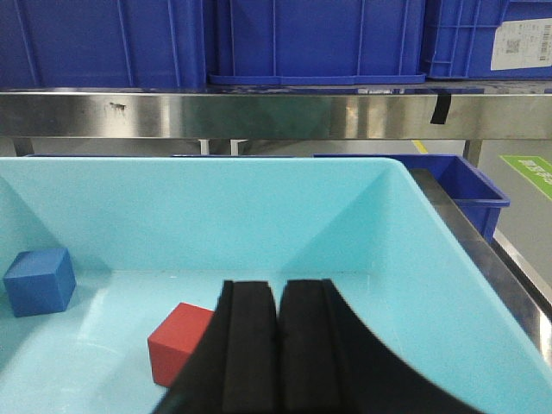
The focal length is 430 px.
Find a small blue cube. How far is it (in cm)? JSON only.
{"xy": [39, 279], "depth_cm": 30.5}
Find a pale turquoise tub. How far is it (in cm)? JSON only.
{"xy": [362, 216], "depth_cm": 34.3}
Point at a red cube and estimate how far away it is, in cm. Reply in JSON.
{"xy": [174, 354], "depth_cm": 24.2}
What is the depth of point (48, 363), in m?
0.274
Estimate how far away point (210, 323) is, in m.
0.094
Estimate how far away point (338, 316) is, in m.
0.090
